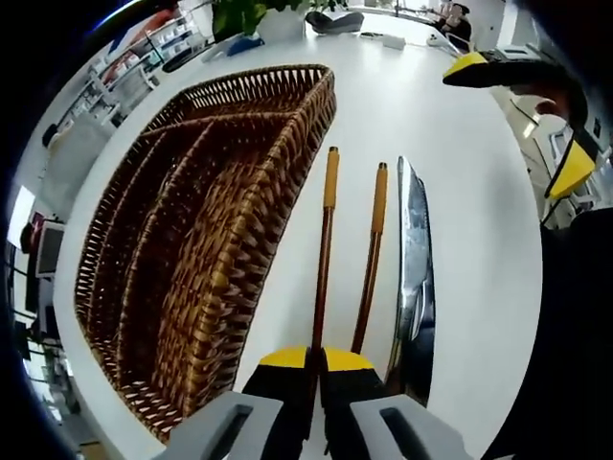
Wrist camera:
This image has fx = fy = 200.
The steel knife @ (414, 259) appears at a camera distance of 12.6 centimetres.
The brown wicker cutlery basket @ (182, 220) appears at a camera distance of 13.8 centimetres.
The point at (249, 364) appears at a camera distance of 11.6 centimetres.
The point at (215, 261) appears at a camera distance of 13.6 centimetres.
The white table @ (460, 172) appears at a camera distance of 14.3 centimetres.
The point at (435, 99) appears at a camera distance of 17.9 centimetres.
